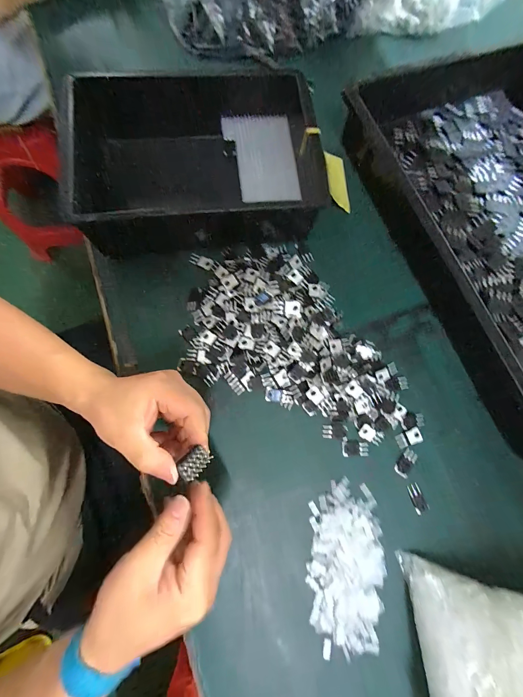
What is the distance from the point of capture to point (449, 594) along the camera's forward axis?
29.0 centimetres

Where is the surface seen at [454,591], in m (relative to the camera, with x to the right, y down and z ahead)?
(0.195, 0.245, 0.292)

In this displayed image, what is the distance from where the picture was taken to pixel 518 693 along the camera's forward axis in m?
0.23

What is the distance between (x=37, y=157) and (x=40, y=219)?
0.26 m

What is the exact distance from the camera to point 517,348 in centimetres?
38.5

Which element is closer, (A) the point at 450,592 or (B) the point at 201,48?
(A) the point at 450,592

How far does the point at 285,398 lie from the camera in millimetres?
350

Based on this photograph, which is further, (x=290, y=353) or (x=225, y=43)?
(x=225, y=43)

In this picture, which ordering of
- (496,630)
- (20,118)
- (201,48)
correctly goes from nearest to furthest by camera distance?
1. (496,630)
2. (201,48)
3. (20,118)

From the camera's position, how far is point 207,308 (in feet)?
1.18

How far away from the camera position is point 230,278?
1.151 feet

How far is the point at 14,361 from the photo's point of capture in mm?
293

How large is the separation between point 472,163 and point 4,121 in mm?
990

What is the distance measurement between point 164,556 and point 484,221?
0.57m

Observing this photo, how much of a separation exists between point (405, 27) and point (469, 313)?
0.55 m

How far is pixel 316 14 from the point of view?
1.509 ft

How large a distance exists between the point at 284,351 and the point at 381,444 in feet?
0.54

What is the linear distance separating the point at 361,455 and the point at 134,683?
0.76 meters

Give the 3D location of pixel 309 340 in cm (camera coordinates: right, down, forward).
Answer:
(5.7, -0.9, 34.4)

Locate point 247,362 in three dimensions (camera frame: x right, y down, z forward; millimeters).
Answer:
(-16, 18, 349)

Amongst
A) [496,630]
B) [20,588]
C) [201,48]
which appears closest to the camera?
[496,630]

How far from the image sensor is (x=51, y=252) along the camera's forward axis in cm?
107.2
